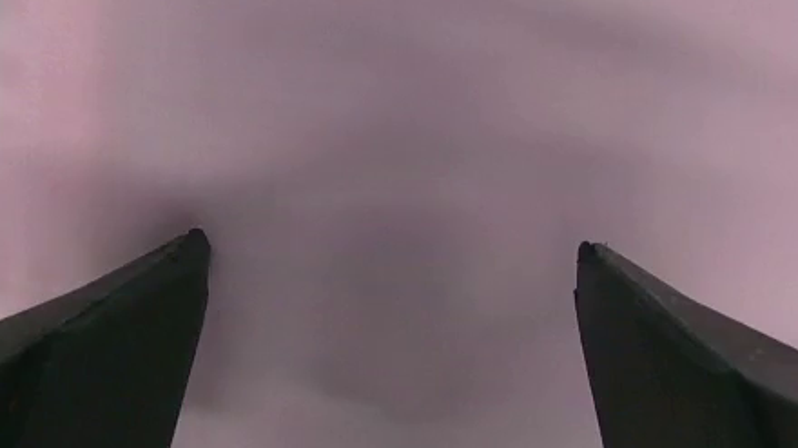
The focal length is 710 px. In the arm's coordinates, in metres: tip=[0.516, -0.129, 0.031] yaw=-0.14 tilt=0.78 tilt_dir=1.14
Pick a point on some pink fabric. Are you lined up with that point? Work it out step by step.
Pink fabric: at (410, 11)
Spot straight below the gripper: (375, 238)
Error right in the picture: about 0.008 m
Error up in the picture: about 0.051 m
Picture right, in the arm's axes = (cos(yaw), sin(yaw)) = (cos(-0.14), sin(-0.14)) = (0.990, -0.140)
Picture up, in the arm's axes = (-sin(yaw), cos(yaw)) = (0.140, 0.990)
Move = error right * picture right + error up * picture up = 0.008 * (0.990, -0.140) + 0.051 * (0.140, 0.990) = (0.015, 0.049) m
New position = tip + move = (0.516, -0.129) + (0.015, 0.049) = (0.531, -0.080) m
Length of the move = sqrt(0.015^2 + 0.049^2) = 0.051 m
Lined up (within 0.02 m)? 0.051 >= 0.02, so no
